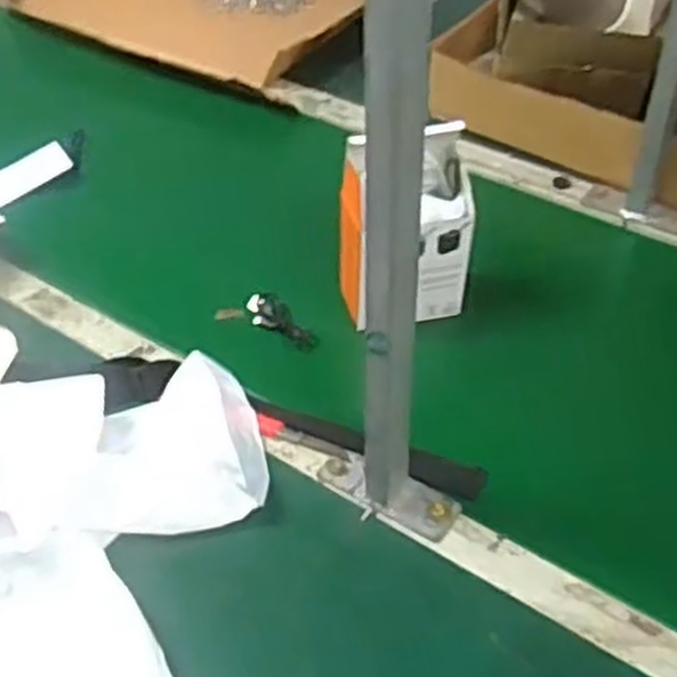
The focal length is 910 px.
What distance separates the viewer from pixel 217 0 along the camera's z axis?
1.26 m

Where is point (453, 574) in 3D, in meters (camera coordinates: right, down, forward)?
(0.079, 0.166, 0.625)

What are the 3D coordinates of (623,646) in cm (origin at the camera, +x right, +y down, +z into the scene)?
(18.5, 20.3, 59.1)

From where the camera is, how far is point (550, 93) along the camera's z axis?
0.96m

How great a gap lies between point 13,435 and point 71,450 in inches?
1.75

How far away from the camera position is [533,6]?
958mm

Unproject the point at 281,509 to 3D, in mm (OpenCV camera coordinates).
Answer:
(-43, 127, 655)

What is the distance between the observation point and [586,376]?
103.7cm

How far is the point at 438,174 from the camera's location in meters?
0.77

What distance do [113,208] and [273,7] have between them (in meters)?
0.45

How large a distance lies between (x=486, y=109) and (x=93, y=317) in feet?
1.55

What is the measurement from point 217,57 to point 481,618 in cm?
77.3

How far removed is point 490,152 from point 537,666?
0.59m

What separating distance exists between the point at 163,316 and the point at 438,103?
39.8 centimetres

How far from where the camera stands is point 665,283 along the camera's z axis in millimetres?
939

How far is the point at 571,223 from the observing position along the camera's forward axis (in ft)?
3.15

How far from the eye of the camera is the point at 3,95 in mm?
1094

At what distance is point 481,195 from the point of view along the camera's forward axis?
3.247ft
